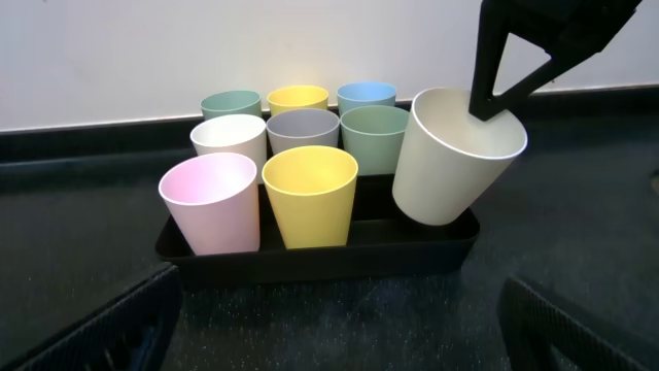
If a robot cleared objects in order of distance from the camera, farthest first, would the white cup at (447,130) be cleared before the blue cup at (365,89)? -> no
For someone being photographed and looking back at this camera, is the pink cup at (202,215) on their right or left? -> right
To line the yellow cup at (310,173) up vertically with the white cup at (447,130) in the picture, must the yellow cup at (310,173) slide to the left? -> no
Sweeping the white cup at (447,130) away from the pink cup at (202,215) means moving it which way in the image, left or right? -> right
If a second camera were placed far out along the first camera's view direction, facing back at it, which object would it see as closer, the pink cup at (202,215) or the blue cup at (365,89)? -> the blue cup
